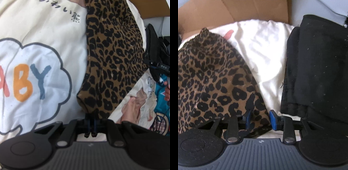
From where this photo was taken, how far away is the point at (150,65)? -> It's about 297 mm away.
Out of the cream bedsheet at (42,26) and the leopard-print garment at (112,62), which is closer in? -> The cream bedsheet is closer.
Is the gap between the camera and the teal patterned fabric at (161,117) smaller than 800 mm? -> Yes
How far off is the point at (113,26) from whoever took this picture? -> The point at (113,26) sits about 197 mm away.
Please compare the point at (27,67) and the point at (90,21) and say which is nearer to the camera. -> The point at (27,67) sits closer.
